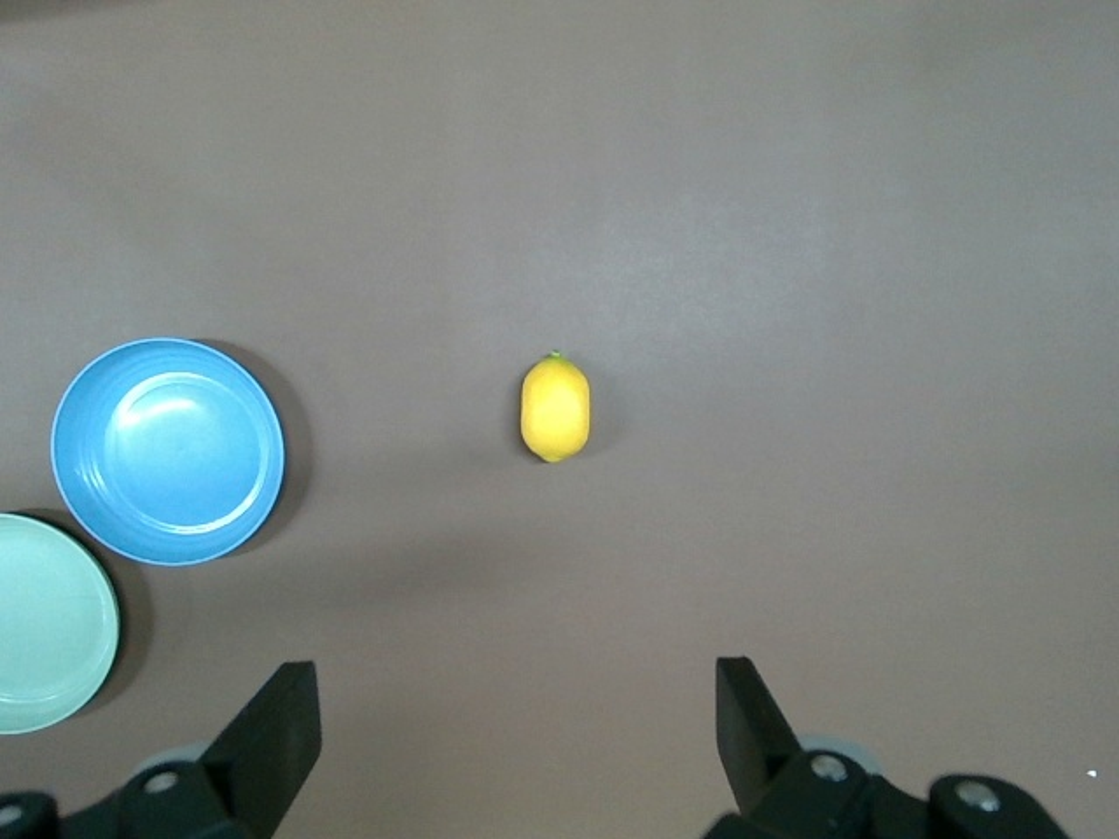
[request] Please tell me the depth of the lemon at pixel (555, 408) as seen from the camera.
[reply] Around 55.1 cm.
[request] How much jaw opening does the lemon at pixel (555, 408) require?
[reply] Around 5.9 cm.
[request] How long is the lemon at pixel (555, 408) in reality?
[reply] Around 9.3 cm.
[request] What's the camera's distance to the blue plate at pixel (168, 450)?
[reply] Around 59.2 cm.
